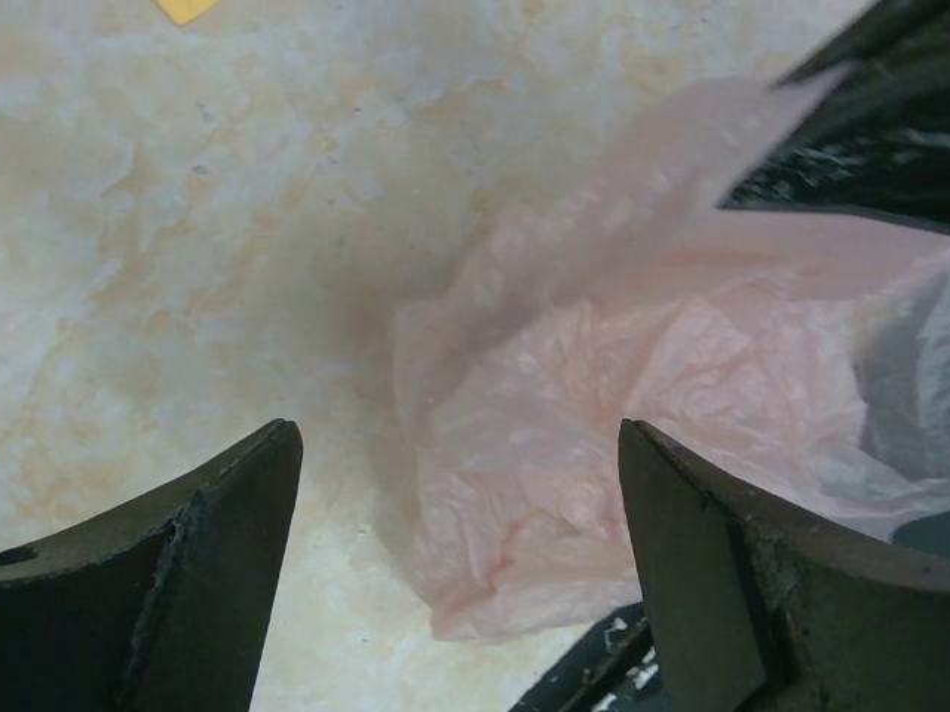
TCP approach offset of the pink trash bag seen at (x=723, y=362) (millimetres) = 131
the pink trash bag L/R of the gripper = right
